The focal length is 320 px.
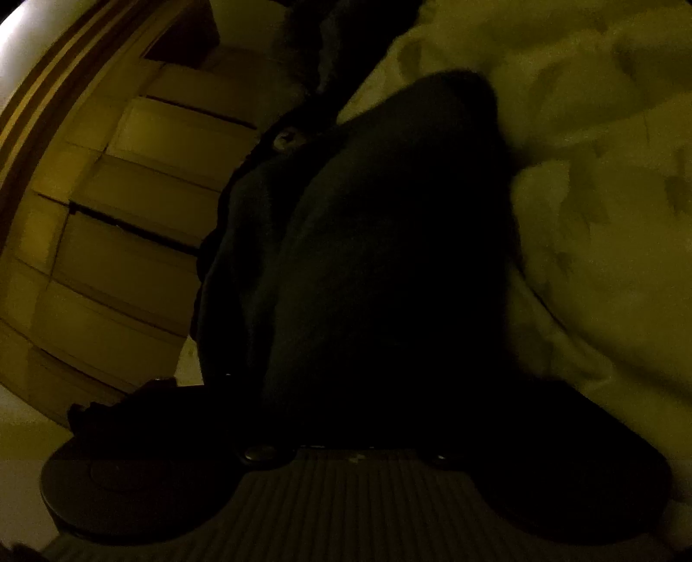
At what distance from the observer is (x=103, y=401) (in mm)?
1053

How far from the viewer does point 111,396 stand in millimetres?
1080
